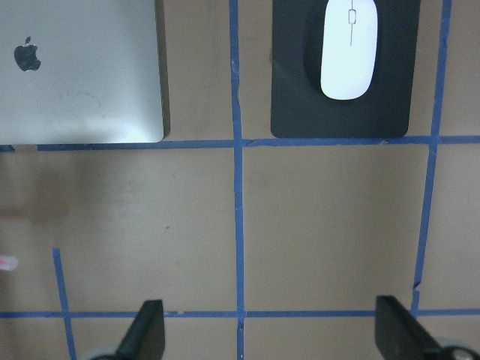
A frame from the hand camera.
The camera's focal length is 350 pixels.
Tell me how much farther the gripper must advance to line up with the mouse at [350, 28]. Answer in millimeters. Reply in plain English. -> Depth-wise, along the approach, the mouse at [350, 28] lies in front of the fingers by 232 mm.
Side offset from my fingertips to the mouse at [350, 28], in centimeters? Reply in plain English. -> Measured sideways from the fingers, the position of the mouse at [350, 28] is 10 cm to the right.
